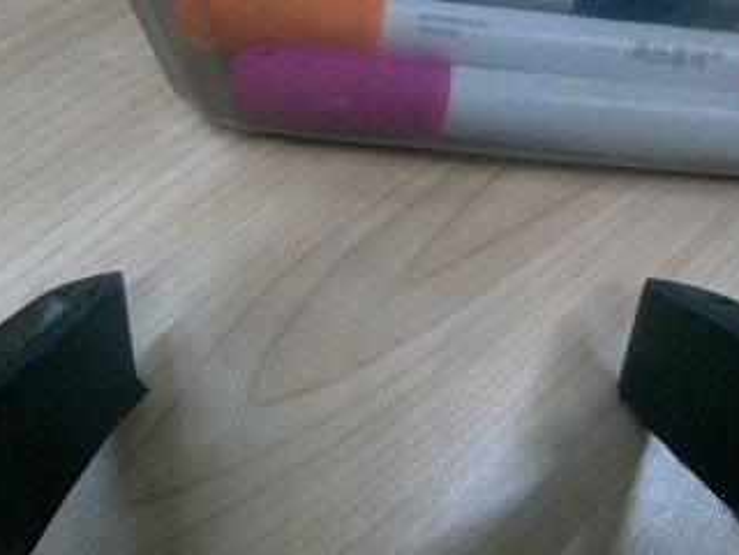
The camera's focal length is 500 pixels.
Question: How much distance lies between the spot at pixel <493, 232> and the magenta-capped marker seen at <338, 93>, point to point in cm?
Answer: About 4.6 centimetres

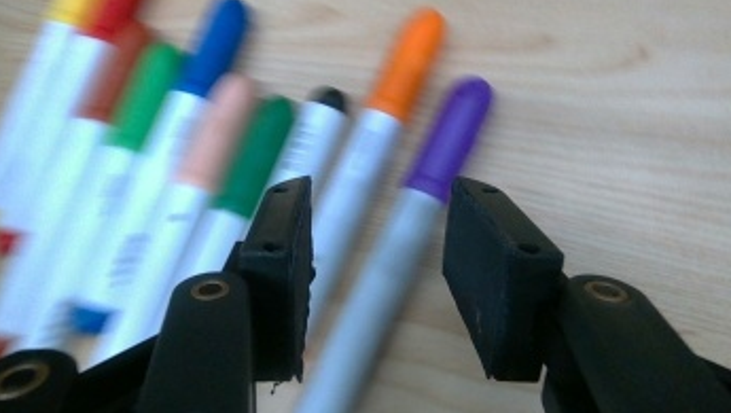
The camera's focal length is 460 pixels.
Question: How much distance lies between the spot at pixel <11, 401> and the markers seen at <204, 145>, point to point in cm?
Answer: About 11.6 centimetres

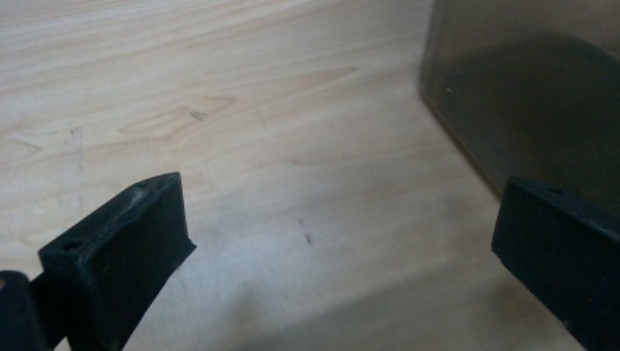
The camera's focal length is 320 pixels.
Question: How much distance lies between the box seen at <527, 94> and the spot at pixel <395, 63>, point to point in cm?
Answer: About 7.4 centimetres

